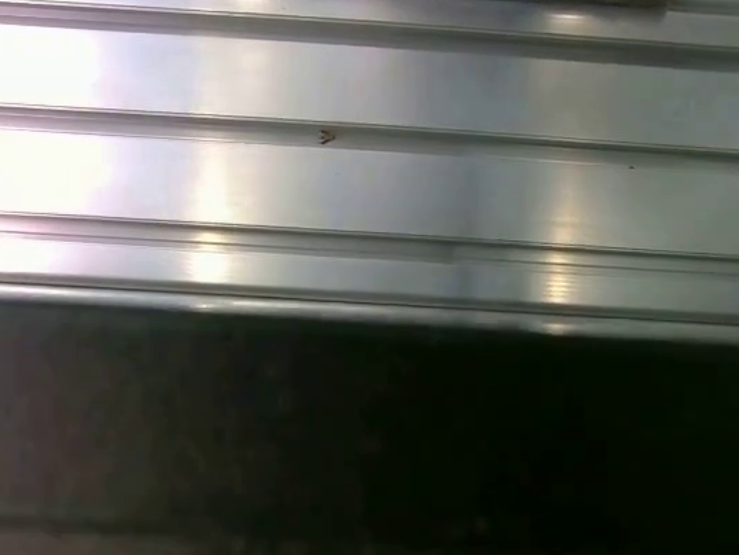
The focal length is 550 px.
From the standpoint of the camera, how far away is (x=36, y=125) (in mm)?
198

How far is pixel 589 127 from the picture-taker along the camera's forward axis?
0.205 metres

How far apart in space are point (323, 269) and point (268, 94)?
6.9 centimetres

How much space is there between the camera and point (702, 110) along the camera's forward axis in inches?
8.15

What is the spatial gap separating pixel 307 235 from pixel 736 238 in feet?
0.516

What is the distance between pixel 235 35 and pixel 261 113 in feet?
0.104

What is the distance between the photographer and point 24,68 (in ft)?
0.657

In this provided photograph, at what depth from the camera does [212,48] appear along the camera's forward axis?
20.4cm

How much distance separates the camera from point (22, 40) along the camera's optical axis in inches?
7.93

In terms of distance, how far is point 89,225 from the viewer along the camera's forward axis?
0.194 metres

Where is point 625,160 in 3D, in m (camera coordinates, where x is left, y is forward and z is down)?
(-0.095, 0.204, -0.043)

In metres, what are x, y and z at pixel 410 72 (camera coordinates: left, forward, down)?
(-0.015, 0.205, -0.076)

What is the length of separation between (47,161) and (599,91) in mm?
204

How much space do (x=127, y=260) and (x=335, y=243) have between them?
0.074m

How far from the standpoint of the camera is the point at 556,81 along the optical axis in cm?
20.7

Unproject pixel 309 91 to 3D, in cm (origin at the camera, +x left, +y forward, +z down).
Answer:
(2.2, 20.3, -6.8)

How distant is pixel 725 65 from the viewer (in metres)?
0.210

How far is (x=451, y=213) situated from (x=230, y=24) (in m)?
0.108
